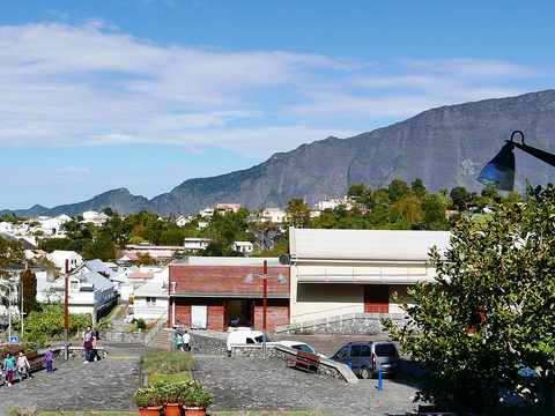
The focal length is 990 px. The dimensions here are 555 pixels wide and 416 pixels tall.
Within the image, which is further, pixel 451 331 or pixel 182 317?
pixel 182 317

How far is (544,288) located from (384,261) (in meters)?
39.3

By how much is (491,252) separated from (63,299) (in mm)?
56439

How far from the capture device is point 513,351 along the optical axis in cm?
1557

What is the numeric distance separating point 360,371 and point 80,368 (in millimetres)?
9957

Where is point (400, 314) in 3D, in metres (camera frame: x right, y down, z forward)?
(6.33, 5.52, 51.38)

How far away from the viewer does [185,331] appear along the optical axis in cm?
4797

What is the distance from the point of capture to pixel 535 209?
16115mm

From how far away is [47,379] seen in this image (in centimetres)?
3196

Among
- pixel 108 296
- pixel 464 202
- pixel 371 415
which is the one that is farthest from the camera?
pixel 108 296

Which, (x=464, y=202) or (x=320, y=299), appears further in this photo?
(x=320, y=299)

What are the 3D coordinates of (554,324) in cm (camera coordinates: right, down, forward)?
(412, 173, 1502)

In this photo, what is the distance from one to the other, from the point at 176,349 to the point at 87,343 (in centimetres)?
601

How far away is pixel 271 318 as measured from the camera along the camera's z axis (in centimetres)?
5424

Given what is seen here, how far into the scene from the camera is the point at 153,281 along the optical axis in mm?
63058

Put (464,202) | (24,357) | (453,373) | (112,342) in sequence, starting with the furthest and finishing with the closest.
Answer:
(112,342)
(24,357)
(464,202)
(453,373)

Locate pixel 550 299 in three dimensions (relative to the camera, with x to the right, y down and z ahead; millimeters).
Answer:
(4118, 1388, 15190)

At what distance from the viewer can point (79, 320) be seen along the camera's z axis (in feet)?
183

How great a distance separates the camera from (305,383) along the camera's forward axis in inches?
1228

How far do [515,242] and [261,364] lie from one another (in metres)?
20.6

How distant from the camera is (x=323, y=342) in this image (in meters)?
47.0

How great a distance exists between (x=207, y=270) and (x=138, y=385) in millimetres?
24950

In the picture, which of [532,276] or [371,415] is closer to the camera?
[532,276]
